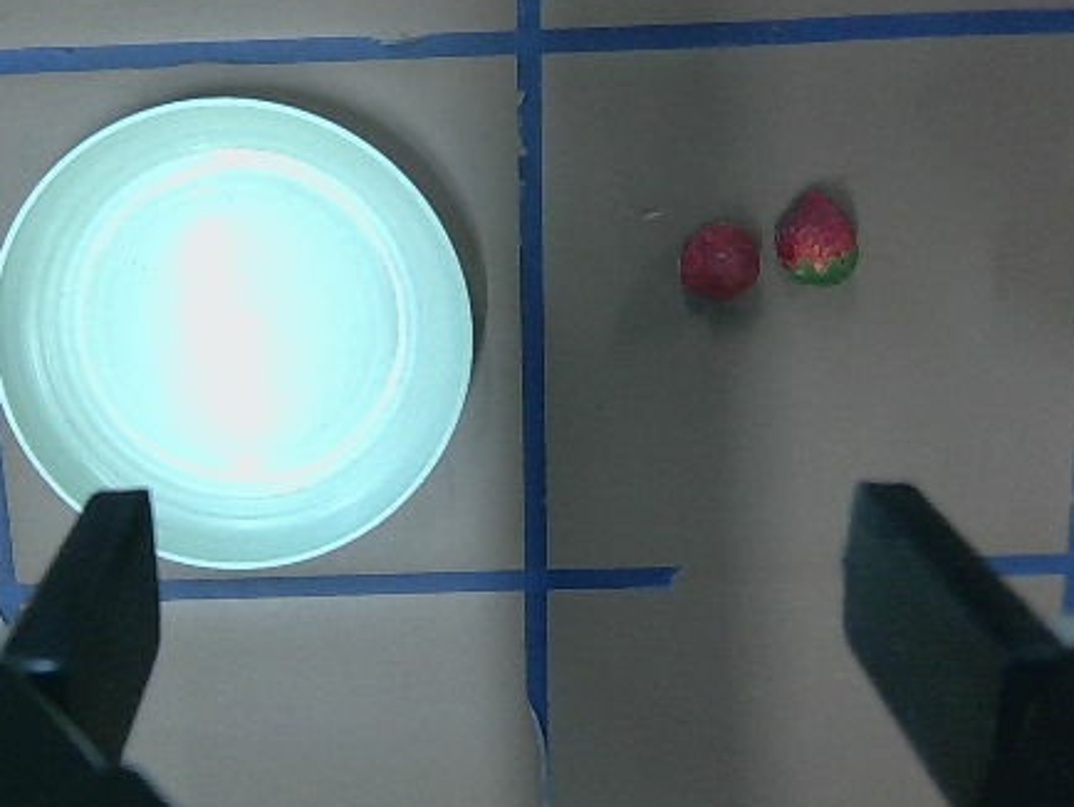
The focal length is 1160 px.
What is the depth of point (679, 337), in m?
0.493
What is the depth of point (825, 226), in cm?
45.7
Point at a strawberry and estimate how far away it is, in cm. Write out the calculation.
Pixel: (817, 238)
Opposite edges: (786, 214), (849, 277)
Size in pixels = sqrt((849 - 786)^2 + (277 - 214)^2) = 89 px
Physical size ≈ 3.5 cm
Depth = focal length * physical size / size in pixels = 1160 * 3.5 / 89 = 45.6 cm
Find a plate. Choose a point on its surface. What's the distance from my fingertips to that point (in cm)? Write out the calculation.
Where the fingertips would meet: at (499, 521), depth ≈ 15.9 cm
Plate: at (233, 318), depth ≈ 48.6 cm
Ahead = object depth - fingertip depth = 48.6 - 15.9 = 32.7 cm
Right of the fingertips ≈ -8.8 cm
Down from the fingertips ≈ -0.6 cm
Distance = sqrt(ahead^2 + right^2 + down^2) = sqrt(32.7^2 + (-8.8)^2 + (-0.6)^2) = 33.9 cm
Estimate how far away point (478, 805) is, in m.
0.539
